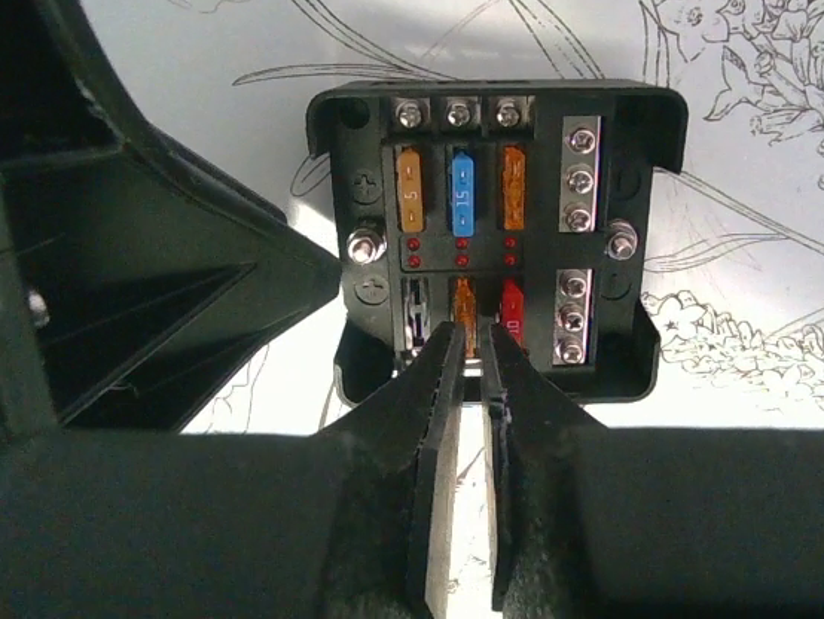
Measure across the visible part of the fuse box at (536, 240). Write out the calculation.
Physical size ≈ 8.3 cm
Opposite edges: (340, 242), (643, 240)
Apparent size = sqrt((643 - 340)^2 + (242 - 240)^2) = 303 px
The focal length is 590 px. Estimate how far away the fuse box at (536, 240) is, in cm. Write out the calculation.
Depth = focal length * physical size / apparent size = 590 * 8.3 / 303 = 16.2 cm
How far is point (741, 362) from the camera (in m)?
0.200
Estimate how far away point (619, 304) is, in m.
0.168
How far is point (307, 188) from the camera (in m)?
0.172
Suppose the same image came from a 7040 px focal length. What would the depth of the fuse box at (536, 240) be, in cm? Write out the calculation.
Depth = focal length * physical size / apparent size = 7040 * 8.3 / 303 = 192.8 cm
